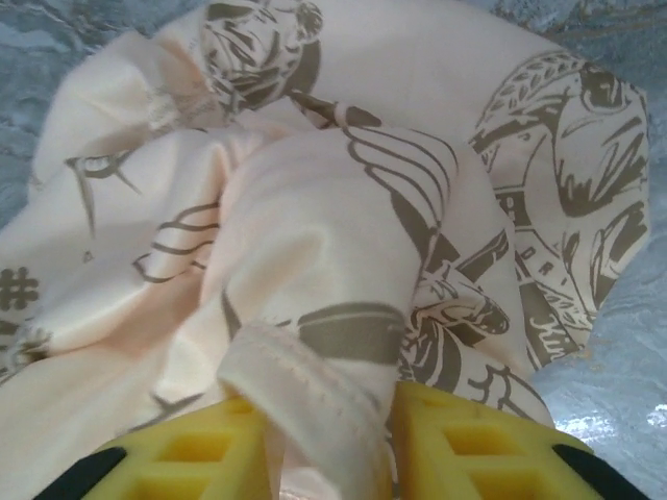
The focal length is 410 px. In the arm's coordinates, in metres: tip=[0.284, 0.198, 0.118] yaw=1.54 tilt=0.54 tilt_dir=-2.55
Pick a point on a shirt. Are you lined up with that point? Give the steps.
Shirt: pixel (344, 208)
Where the gripper would land: (339, 404)
Offset right in the image ≈ 0.004 m
Offset up in the image ≈ 0.045 m
Image right, in the arm's axes = (cos(yaw), sin(yaw)) = (cos(1.54), sin(1.54)) = (0.031, 1.000)
Image up, in the arm's axes = (-sin(yaw), cos(yaw)) = (-1.000, 0.031)
Move = offset right × image right + offset up × image up = 0.004 × (0.031, 1.000) + 0.045 × (-1.000, 0.031) = (-0.045, 0.005) m
Target = tip + move = (0.284, 0.198) + (-0.045, 0.005) = (0.239, 0.203) m
Distance to move = √((-0.045)² + 0.005²) = 0.045 m
Lined up (within 0.02 m)? 0.045 ≥ 0.02, so no
